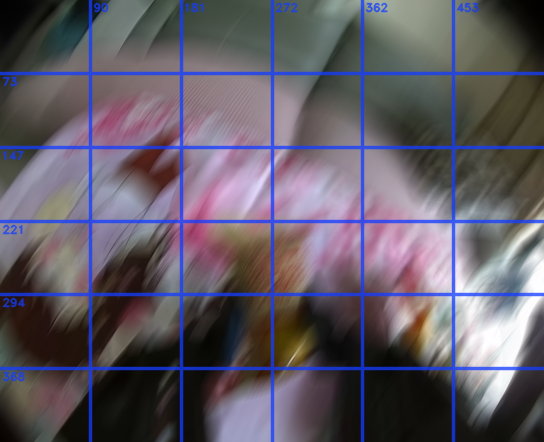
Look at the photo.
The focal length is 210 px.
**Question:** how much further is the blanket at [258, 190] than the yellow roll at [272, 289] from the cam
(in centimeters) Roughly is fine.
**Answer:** 16

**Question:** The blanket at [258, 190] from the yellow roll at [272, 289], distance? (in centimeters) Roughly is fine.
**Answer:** 18

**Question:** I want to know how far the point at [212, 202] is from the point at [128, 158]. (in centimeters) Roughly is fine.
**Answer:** 13

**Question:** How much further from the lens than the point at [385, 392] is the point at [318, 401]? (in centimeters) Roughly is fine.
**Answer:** 10

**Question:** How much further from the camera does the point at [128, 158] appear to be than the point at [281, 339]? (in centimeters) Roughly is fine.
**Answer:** 10

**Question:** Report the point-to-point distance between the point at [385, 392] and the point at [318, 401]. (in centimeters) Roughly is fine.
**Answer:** 15

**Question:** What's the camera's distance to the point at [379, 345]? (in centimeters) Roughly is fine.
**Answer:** 7

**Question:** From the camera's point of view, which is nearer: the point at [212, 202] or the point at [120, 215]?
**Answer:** point at [120, 215]

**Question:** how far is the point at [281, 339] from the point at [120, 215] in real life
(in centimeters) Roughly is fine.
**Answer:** 19

